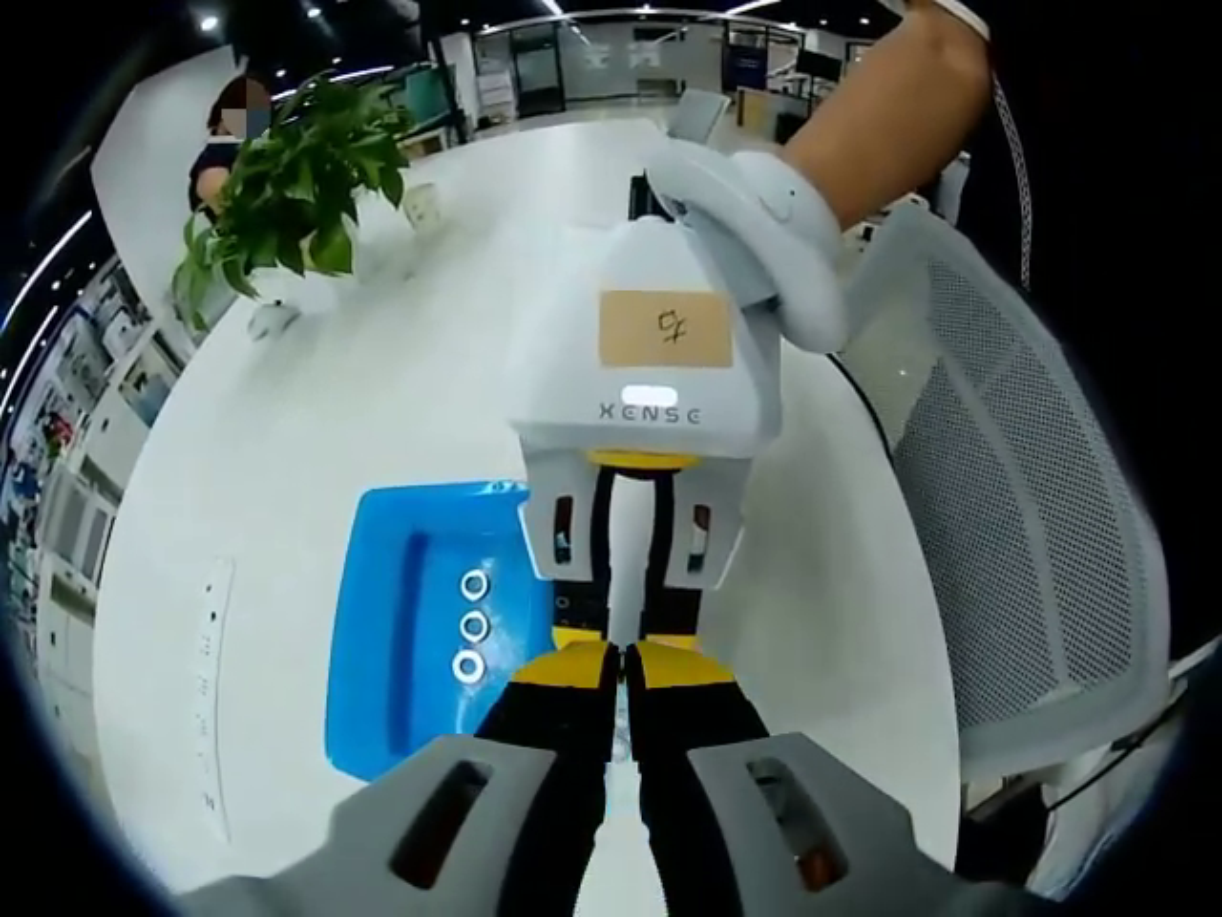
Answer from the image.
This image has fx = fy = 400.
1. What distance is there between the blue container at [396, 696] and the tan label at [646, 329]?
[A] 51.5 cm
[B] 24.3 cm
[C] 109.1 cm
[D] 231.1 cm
B
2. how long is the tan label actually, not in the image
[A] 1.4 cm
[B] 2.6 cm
B
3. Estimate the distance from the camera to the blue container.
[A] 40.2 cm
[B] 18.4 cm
B
